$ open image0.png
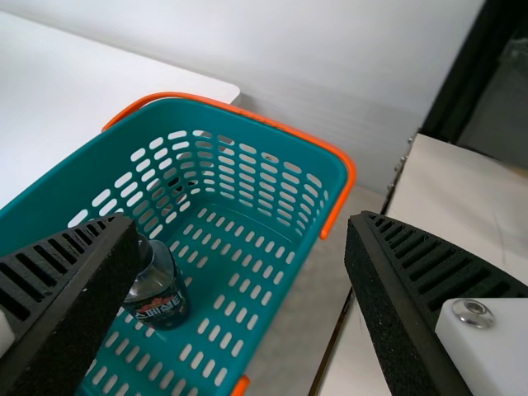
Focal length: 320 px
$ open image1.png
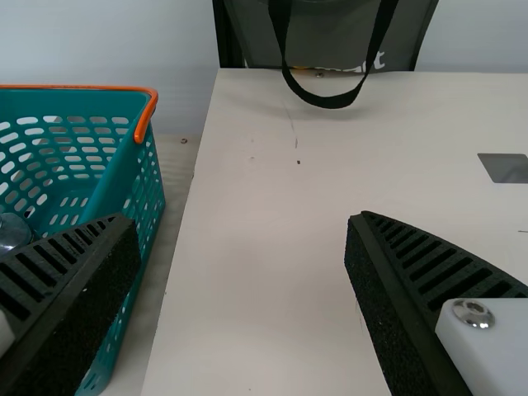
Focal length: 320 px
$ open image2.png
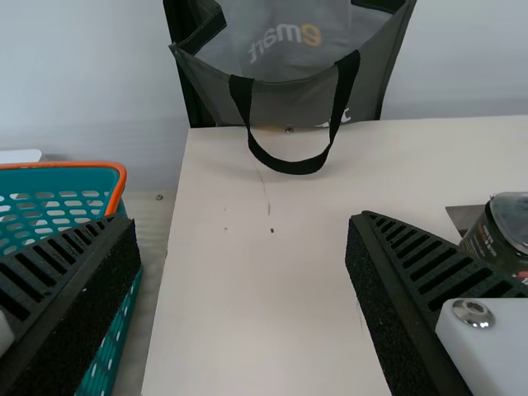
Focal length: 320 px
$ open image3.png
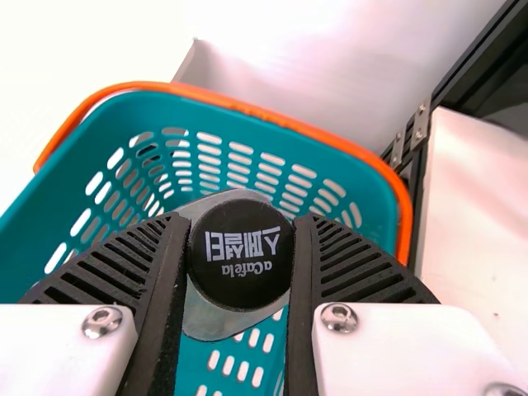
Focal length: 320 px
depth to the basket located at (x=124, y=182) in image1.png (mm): 346
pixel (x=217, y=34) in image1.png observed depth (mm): 512
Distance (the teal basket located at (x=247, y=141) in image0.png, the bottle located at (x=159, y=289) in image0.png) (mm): 213
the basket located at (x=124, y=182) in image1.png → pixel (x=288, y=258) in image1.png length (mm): 194
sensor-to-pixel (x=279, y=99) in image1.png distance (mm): 490
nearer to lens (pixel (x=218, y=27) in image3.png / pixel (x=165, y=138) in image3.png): pixel (x=165, y=138) in image3.png
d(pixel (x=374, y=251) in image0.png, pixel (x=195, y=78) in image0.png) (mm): 739
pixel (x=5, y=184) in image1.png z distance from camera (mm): 468
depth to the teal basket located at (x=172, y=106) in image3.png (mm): 299
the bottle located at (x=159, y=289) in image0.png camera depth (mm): 328
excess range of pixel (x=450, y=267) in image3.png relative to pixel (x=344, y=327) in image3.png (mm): 231
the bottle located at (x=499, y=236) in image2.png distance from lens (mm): 253
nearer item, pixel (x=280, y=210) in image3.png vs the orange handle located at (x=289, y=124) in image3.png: orange handle located at (x=289, y=124) in image3.png
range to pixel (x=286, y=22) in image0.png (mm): 617
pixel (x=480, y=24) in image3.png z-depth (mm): 456
